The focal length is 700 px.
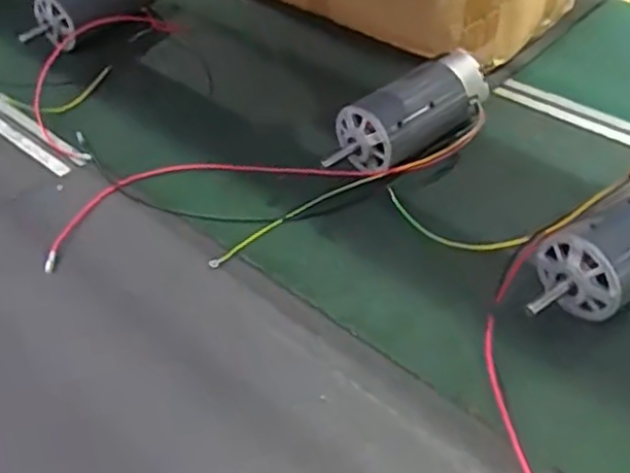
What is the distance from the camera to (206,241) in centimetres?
68.8

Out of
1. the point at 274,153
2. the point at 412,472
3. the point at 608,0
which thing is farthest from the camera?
the point at 608,0

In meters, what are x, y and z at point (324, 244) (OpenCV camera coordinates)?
(0.010, 0.008, 0.683)

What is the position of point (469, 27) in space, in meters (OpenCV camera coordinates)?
(0.192, -0.259, 0.858)

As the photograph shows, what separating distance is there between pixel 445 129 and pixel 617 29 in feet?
1.475

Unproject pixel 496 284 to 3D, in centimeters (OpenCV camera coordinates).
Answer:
(15.7, 4.1, 60.7)

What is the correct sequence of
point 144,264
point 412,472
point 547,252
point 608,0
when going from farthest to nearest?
1. point 608,0
2. point 144,264
3. point 547,252
4. point 412,472

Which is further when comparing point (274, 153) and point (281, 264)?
point (274, 153)

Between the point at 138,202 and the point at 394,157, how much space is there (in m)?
0.275

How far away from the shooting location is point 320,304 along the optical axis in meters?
0.629

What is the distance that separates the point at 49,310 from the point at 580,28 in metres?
0.803

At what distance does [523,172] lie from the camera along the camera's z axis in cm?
71.5

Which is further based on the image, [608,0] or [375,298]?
[608,0]

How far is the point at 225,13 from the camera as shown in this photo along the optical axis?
98.2 cm

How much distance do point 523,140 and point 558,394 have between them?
38.4cm

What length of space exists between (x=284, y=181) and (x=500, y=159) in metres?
0.232

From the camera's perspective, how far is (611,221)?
0.602m

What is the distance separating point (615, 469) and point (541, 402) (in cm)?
6.6

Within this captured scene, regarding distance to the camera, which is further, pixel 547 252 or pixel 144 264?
pixel 144 264

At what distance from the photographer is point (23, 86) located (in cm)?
90.2

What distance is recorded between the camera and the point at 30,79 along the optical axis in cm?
90.2

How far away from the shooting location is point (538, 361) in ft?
1.864

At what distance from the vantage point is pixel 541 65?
2.990ft
